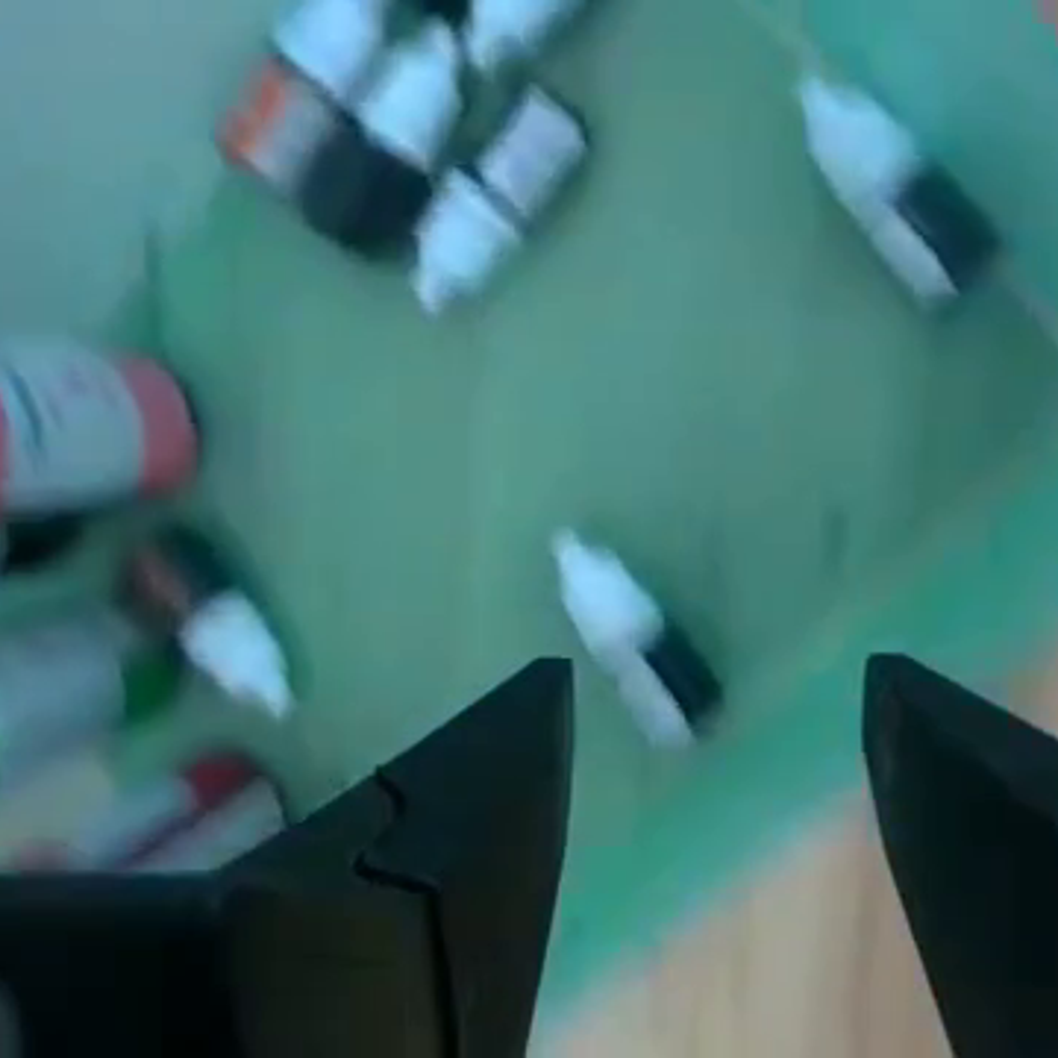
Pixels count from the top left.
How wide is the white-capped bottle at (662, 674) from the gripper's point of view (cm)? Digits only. 1.7
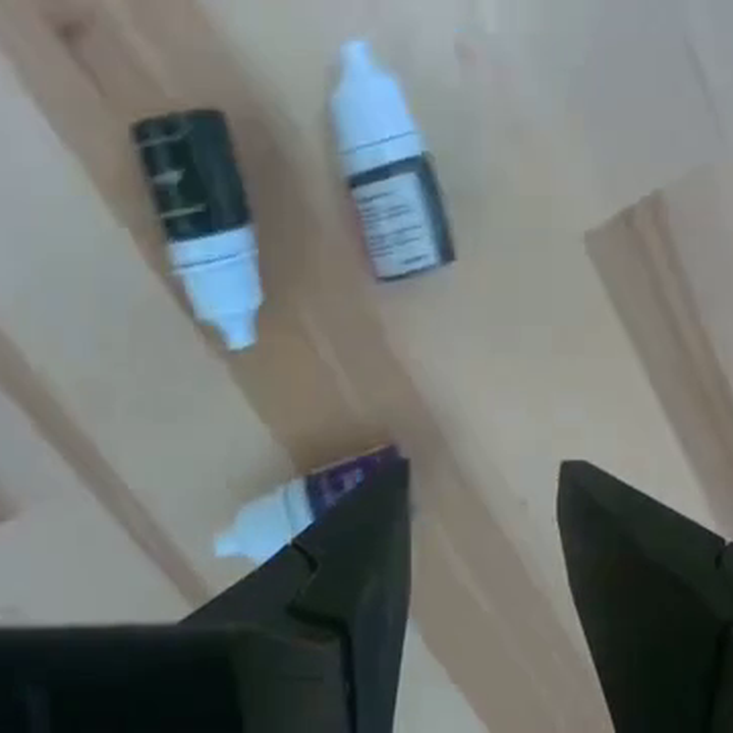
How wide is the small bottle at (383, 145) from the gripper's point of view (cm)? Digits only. 1.7
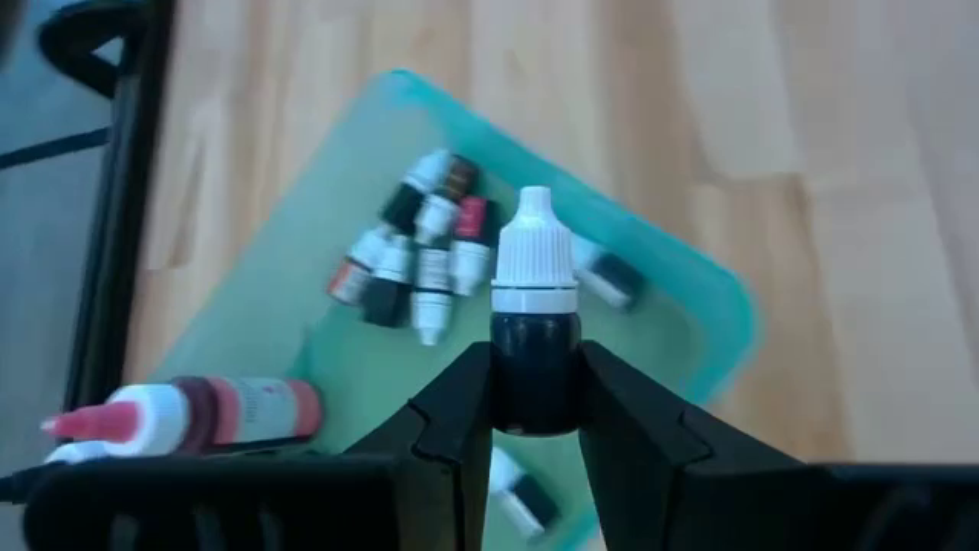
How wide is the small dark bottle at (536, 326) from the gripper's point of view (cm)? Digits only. 1.6
